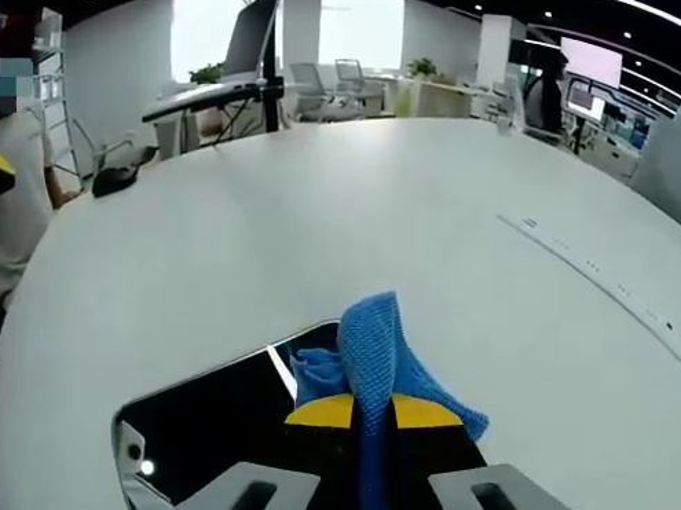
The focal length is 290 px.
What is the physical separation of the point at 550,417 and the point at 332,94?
3963 mm

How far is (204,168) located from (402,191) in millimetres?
307

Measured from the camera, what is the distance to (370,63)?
13.605 feet

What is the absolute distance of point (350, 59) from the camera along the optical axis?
342.2 centimetres

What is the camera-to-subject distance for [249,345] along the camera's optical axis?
0.158m

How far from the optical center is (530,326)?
0.162 metres

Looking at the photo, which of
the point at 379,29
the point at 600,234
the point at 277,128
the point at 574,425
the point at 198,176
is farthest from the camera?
the point at 379,29

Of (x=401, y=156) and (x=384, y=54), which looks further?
(x=384, y=54)

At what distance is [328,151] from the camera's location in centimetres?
43.7

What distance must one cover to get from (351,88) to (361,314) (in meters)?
4.099

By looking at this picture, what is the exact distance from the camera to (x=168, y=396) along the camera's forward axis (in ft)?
0.402

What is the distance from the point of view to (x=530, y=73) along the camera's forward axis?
2527 millimetres

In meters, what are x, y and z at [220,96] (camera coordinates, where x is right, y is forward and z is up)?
(-0.249, 0.494, 0.324)

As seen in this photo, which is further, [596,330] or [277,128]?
[277,128]

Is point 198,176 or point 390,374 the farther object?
point 198,176

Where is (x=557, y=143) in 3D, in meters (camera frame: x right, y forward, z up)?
(1.456, 1.456, 0.785)

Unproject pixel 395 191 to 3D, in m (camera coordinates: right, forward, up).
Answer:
(0.062, 0.319, 0.072)

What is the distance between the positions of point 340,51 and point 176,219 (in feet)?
15.969

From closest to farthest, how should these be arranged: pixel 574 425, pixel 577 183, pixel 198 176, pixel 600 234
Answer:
pixel 574 425 < pixel 600 234 < pixel 198 176 < pixel 577 183

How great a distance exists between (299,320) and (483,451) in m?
0.128

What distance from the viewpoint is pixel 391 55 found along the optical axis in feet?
13.697

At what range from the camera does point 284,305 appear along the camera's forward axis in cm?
18.4

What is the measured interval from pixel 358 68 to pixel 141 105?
3133mm
